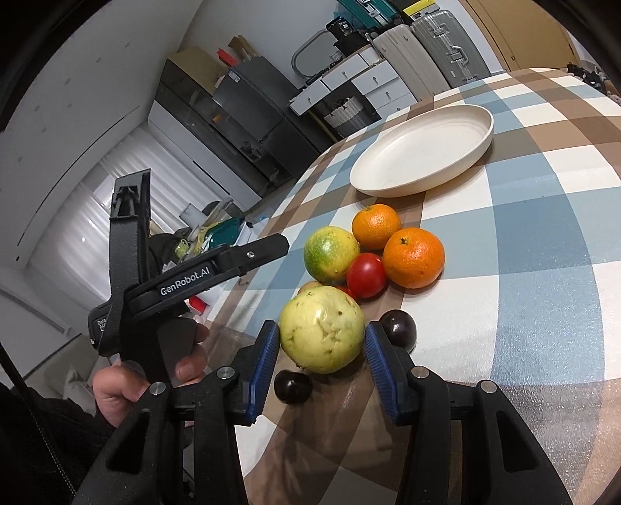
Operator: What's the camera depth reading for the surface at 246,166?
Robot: 293.3 centimetres
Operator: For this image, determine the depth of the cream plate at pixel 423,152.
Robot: 25.5 centimetres
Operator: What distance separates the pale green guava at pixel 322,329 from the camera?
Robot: 10.4 centimetres
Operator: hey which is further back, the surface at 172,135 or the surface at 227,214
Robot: the surface at 172,135
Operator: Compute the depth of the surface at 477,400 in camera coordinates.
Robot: 5.7 centimetres
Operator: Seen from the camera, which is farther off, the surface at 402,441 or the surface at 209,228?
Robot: the surface at 209,228
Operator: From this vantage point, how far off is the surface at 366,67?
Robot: 132.8 centimetres
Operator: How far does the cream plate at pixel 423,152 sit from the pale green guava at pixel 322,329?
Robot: 26.3 centimetres
